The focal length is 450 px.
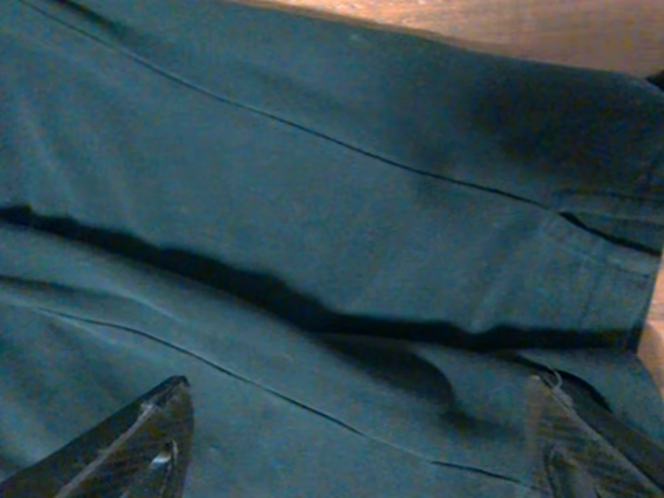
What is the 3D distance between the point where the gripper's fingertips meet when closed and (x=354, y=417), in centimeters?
9.0

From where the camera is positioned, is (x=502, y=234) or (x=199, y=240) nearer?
(x=502, y=234)

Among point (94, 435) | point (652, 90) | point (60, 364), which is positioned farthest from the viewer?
point (60, 364)

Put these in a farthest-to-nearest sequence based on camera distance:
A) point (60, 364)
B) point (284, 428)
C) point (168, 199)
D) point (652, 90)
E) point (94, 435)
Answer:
point (60, 364) > point (168, 199) > point (284, 428) > point (652, 90) > point (94, 435)

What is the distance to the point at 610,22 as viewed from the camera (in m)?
0.166

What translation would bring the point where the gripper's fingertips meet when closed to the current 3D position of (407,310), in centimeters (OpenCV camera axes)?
(2.8, -0.8, 10.0)

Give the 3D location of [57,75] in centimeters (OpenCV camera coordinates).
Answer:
(-14.2, -9.0, 23.8)

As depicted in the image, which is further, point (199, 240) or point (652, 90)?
point (199, 240)

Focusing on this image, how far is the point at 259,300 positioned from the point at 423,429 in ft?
0.309

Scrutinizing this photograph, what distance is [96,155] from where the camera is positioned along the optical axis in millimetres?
235

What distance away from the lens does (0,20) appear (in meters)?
0.246

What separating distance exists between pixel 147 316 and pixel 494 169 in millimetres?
175

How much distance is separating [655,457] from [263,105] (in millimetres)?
192

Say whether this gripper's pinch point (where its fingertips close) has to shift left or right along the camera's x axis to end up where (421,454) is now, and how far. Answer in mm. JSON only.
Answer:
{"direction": "right", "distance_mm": 29}

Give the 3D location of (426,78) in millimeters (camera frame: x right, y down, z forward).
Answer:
(40, -72, 186)

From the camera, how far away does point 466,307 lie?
7.40 inches

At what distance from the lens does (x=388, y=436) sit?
0.172 metres

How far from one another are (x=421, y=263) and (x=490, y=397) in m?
0.060

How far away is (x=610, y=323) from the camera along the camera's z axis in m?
0.172

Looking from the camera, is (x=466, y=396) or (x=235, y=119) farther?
(x=235, y=119)

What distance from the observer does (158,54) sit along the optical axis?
0.725 feet

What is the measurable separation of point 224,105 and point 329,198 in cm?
6.8

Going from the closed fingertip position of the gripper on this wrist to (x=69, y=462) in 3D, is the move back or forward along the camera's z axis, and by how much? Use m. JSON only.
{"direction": "back", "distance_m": 0.032}

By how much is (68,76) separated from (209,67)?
0.266 ft

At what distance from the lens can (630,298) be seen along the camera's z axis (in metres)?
0.170

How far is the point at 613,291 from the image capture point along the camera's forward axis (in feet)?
0.562

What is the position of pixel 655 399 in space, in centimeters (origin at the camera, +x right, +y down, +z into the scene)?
(11.9, 5.5, 15.7)
